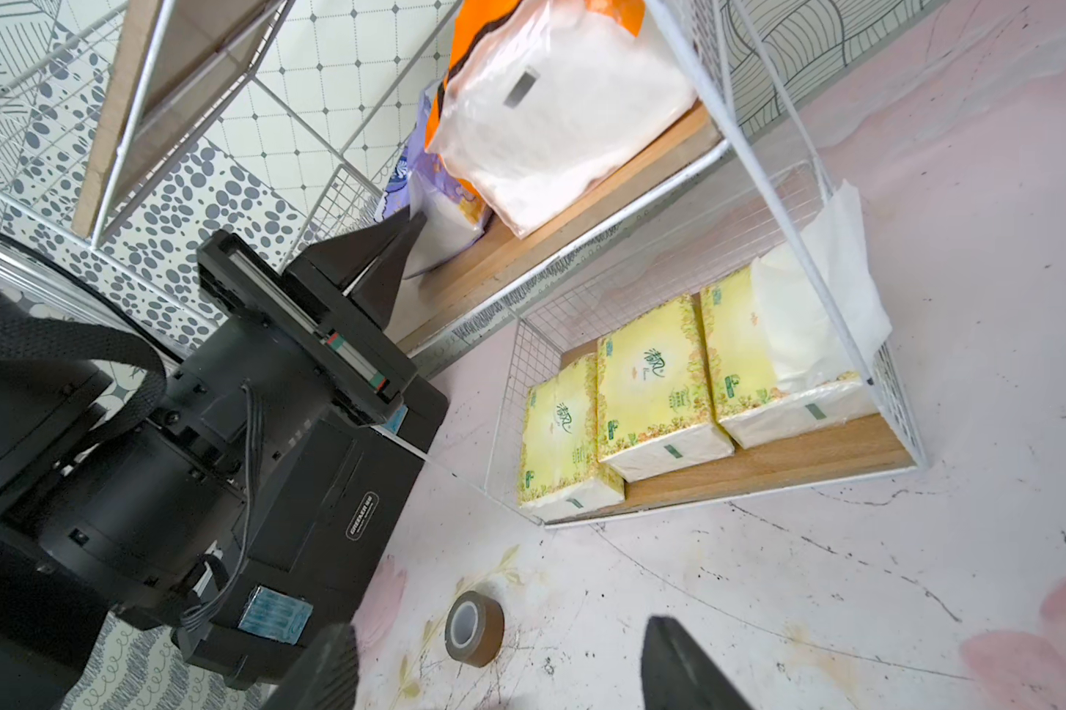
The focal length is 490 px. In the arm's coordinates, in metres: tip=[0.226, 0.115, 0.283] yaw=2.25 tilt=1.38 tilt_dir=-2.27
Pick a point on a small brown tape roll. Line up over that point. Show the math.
Small brown tape roll: pixel (474, 629)
Spot straight below the gripper: below the picture
Error right in the picture ≈ -0.273 m
Error up in the picture ≈ 0.149 m
Picture right, in the arm's axes = (cos(yaw), sin(yaw)) = (cos(2.25), sin(2.25)) = (-0.628, 0.778)
Picture up, in the arm's axes = (-sin(yaw), cos(yaw)) = (-0.778, -0.628)
Move = error right * picture right + error up * picture up = -0.273 * (-0.628, 0.778) + 0.149 * (-0.778, -0.628) = (0.056, -0.306) m
Goal = tip + move = (0.226, 0.115) + (0.056, -0.306) = (0.282, -0.191) m
Length of the move = sqrt(0.056^2 + (-0.306)^2) = 0.311 m
Lined up already (within 0.02 m)? 0.311 >= 0.02, so no
